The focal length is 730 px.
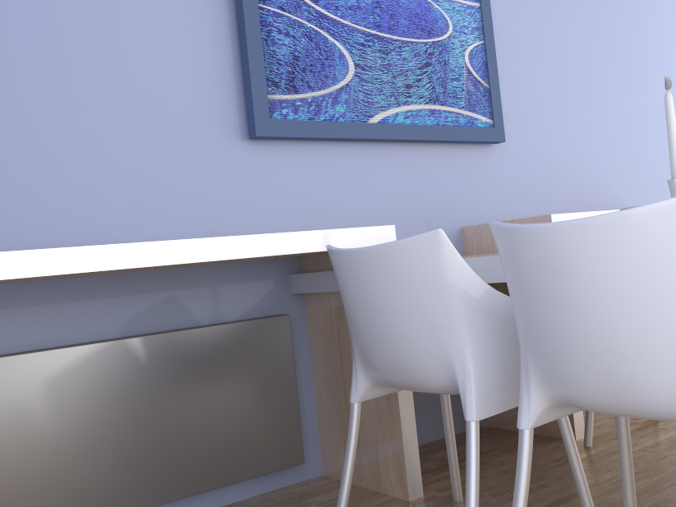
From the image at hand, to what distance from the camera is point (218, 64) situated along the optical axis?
246 cm

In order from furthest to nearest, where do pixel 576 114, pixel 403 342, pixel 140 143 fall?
pixel 576 114 → pixel 140 143 → pixel 403 342

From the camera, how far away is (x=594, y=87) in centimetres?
372

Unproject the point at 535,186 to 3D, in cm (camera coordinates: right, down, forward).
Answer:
(91, -31, 339)

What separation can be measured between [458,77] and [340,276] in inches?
59.4

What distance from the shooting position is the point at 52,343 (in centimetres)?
208

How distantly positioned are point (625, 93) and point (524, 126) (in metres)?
0.88

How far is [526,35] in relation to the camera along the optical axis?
11.3 ft

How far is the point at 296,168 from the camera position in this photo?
8.58ft

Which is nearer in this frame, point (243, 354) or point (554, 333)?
point (554, 333)

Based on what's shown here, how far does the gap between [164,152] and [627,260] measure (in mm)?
1560

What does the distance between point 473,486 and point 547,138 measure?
2276mm

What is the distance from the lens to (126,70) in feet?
7.44

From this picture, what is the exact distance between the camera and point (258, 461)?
235cm

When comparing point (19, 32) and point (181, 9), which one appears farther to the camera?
point (181, 9)

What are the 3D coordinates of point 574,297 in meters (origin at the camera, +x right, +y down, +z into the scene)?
(0.42, 0.08, 1.29)

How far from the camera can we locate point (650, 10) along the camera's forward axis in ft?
13.4

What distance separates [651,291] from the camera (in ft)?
3.91

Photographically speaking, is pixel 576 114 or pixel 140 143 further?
pixel 576 114

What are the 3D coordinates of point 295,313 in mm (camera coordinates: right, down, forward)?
(-151, 211, 2567)

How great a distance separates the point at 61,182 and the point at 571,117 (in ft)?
8.16

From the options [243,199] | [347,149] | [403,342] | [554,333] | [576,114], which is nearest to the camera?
[554,333]

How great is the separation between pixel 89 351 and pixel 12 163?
575 millimetres
